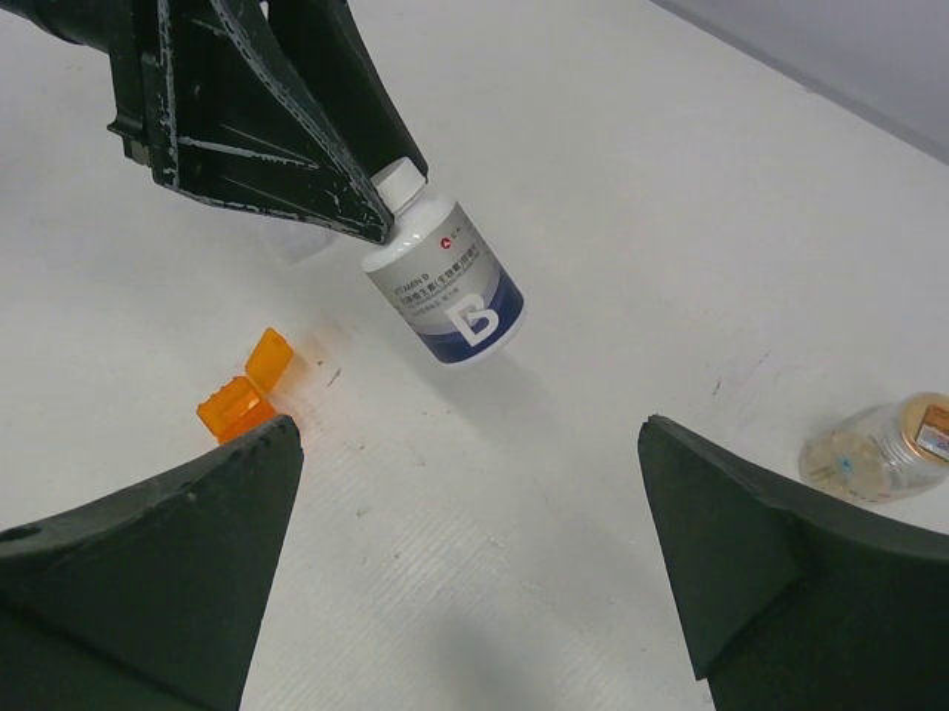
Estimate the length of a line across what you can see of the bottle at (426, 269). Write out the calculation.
Physical size ≈ 4.8 cm
Edges: (389, 300), (476, 230)
Size in pixels = √((476 − 389)² + (300 − 230)²) = 112 px
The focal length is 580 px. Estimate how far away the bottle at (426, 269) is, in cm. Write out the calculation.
Depth = focal length × physical size / size in pixels = 580 × 4.8 / 112 = 24.9 cm
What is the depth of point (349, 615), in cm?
34.5
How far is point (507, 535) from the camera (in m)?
0.359
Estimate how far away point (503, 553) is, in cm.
35.5
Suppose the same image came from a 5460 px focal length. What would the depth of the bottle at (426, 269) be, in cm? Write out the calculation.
Depth = focal length × physical size / size in pixels = 5460 × 4.8 / 112 = 234.0 cm
